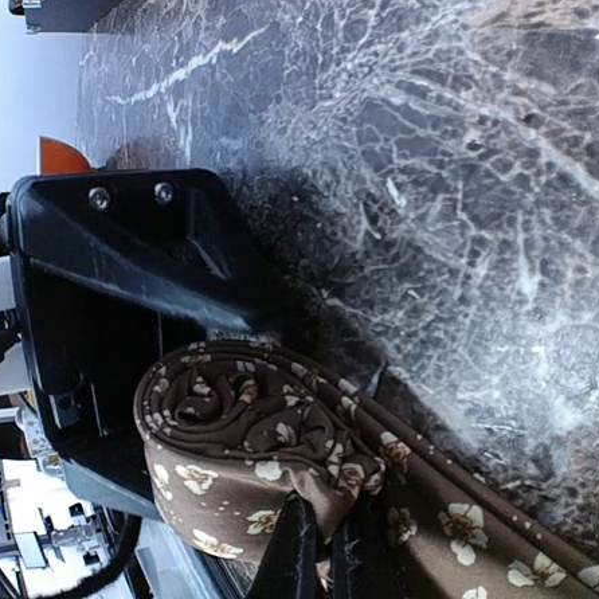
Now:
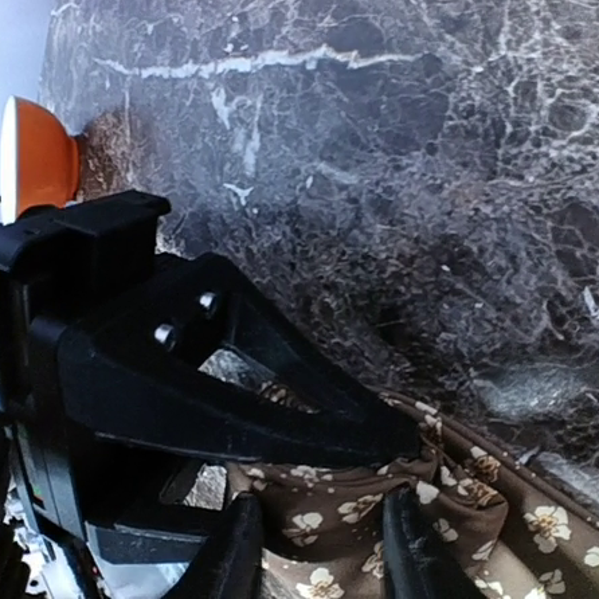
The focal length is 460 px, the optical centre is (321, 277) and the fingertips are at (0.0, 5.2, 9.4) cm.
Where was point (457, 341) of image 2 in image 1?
[310, 265]
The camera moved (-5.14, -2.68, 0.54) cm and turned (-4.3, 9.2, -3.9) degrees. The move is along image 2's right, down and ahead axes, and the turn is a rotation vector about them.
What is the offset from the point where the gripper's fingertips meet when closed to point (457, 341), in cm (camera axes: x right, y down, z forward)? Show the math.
Match in image 1: (310, 265)
Lens distortion: small
Corrected for the turn = (310, 265) rotated by (4.3, -9.2, 3.9) degrees = (237, 226)
Shift in x = 237 − 457 = -220 px
Pixels from centre = 237 − 321 = -84 px
Depth = (focal length × move right − pixels from centre × move ahead) / shift = (460 × (-5.14) − (-84) × 0.54) / (-220) = (-2364.4 − (-45.36)) / (-220) = -2319.04 / (-220) = 10.5 cm
Right of the camera = (x − centre x) × depth / focal length = (457 − 321) × 10.5 / 460 = 3.1 cm
Down from the camera = (y − centre y) × depth / focal length = (341 − 277) × 10.5 / 460 = 1.5 cm
From the fingertips = (right, down, depth) − fingertips = (3.1, 1.5, 10.5) − (0.0, 5.2, 9.4) = (3.1, -3.7, 1.1) cm
Would closing now pinch that exact spot? no
